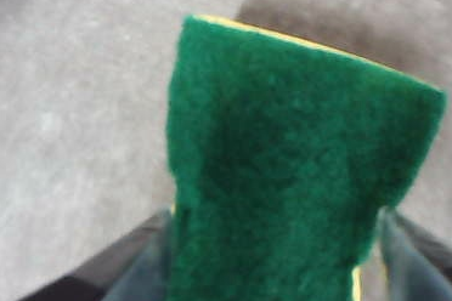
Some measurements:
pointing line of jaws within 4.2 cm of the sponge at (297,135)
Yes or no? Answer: Yes
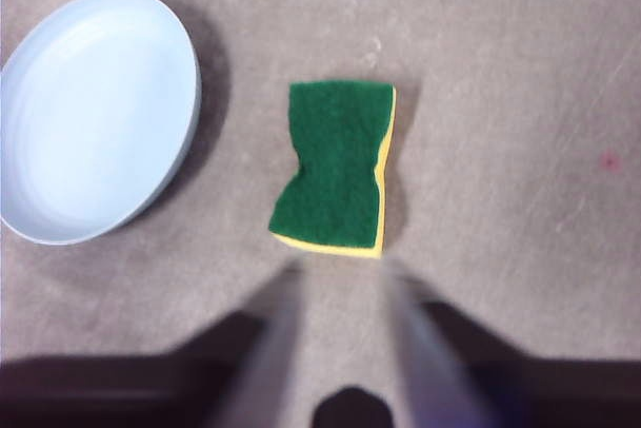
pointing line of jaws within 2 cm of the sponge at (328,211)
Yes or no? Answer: No
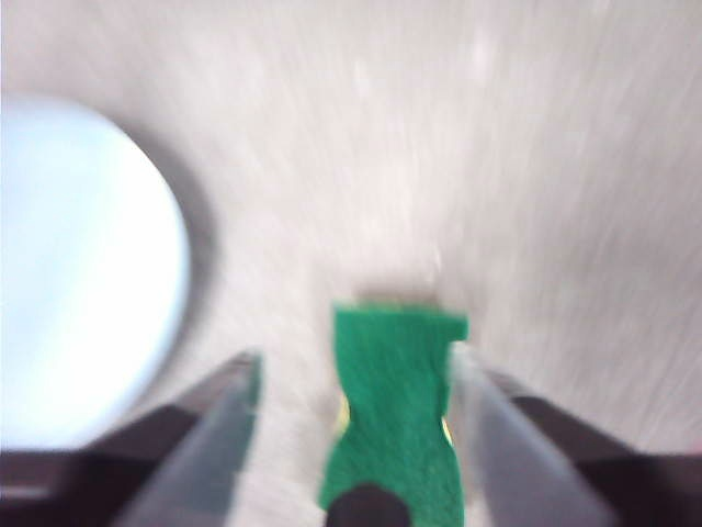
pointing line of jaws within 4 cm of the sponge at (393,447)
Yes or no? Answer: No
